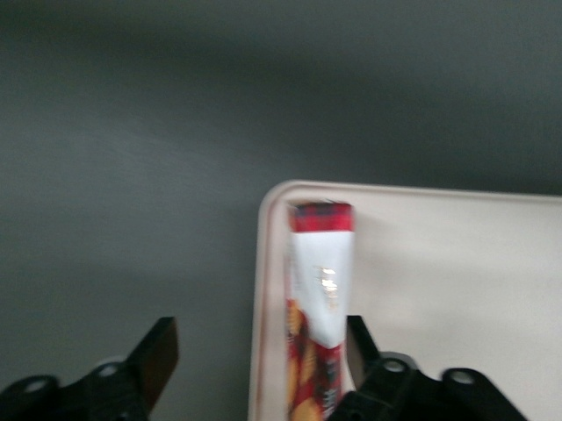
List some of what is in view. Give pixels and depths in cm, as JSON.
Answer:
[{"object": "box", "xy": [320, 290], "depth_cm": 22.5}, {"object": "tray", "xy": [457, 264], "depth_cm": 32.5}]

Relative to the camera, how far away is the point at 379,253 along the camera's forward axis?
0.325 m

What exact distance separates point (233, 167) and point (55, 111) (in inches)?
7.04

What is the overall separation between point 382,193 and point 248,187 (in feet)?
0.417

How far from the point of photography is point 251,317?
0.331 metres

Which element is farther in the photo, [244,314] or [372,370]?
[244,314]

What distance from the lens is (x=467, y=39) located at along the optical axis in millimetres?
321

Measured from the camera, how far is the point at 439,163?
32.4 centimetres

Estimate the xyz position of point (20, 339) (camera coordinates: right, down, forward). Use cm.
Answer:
(-25.8, 12.3, 33.3)

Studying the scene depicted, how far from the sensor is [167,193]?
32.7 centimetres

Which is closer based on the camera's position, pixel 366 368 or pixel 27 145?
pixel 366 368

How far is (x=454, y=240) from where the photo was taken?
0.325 metres

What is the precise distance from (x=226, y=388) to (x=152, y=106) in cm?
28.3

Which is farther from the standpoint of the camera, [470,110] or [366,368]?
[470,110]

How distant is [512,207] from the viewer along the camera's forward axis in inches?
12.73

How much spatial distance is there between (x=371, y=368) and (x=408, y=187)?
246mm

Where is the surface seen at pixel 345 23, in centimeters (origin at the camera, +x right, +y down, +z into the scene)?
(5.9, -18.3, 32.2)

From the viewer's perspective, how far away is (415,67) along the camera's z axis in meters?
0.322
